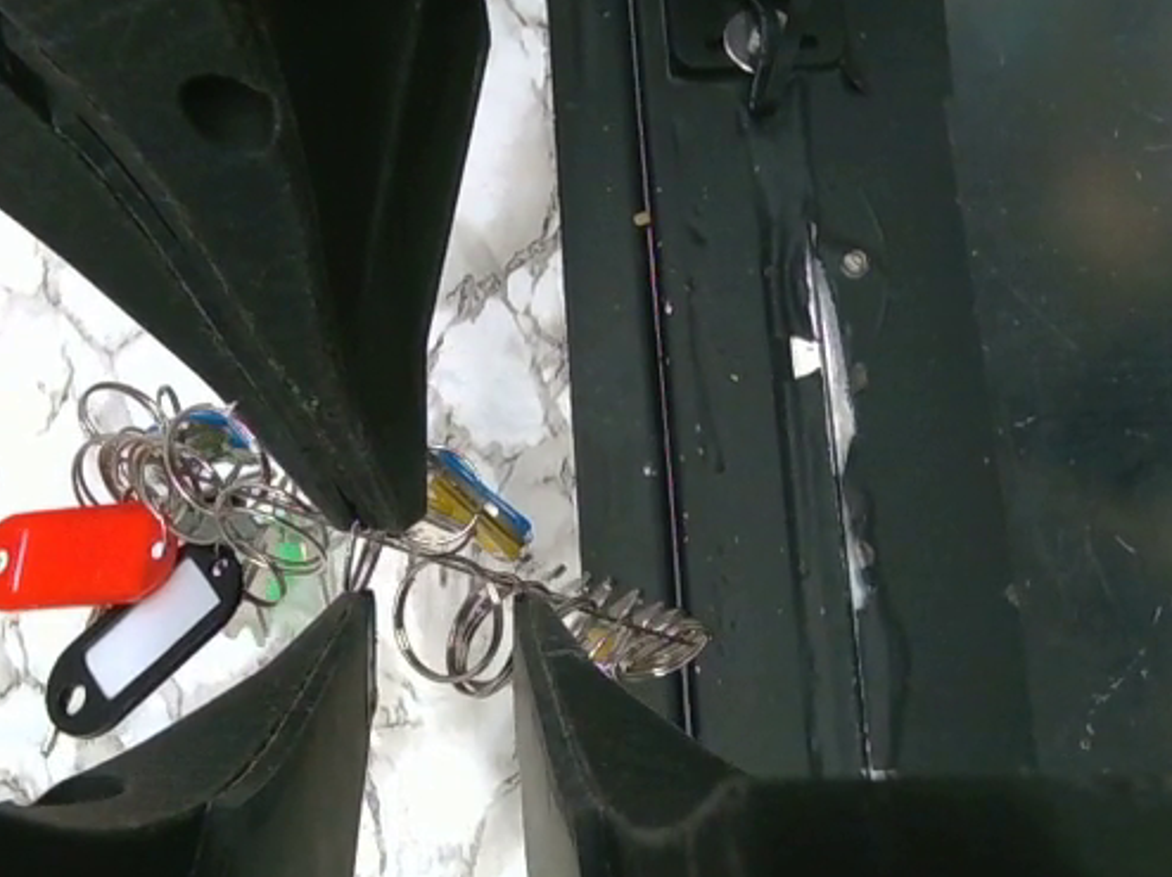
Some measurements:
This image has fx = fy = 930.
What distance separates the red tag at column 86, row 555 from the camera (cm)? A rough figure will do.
Roughly 19 cm.

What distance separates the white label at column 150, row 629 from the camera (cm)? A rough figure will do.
Roughly 18 cm.

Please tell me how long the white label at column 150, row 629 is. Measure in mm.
30 mm, roughly.

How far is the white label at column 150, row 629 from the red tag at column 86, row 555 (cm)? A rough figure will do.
Approximately 2 cm.

